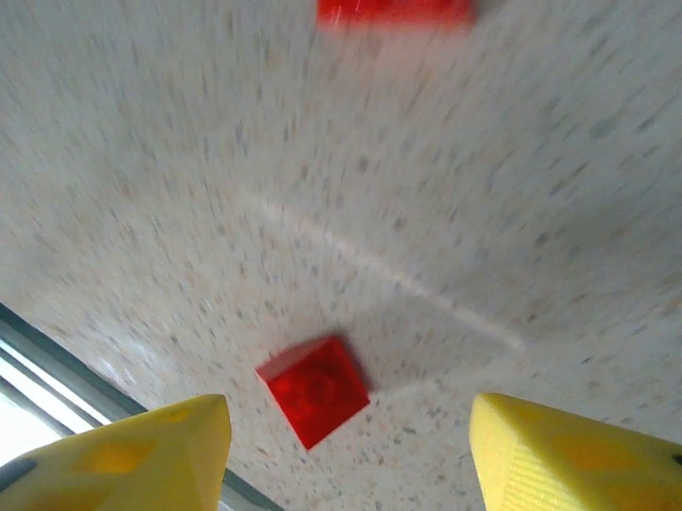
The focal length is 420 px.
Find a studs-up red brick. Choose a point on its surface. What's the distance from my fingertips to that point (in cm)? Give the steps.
Where the fingertips would meet: at (348, 414), depth: about 9.3 cm
Studs-up red brick: at (313, 380), depth: about 16.2 cm
Forward = object depth - fingertip depth = 16.2 - 9.3 = 6.9 cm
Right of the fingertips: about -1.3 cm
Down from the fingertips: about 1.2 cm
Total distance = sqrt(forward^2 + right^2 + down^2) = sqrt(6.9^2 + (-1.3)^2 + 1.2^2) = 7.1 cm
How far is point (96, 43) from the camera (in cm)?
17.0
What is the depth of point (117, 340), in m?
0.23
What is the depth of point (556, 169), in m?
0.12
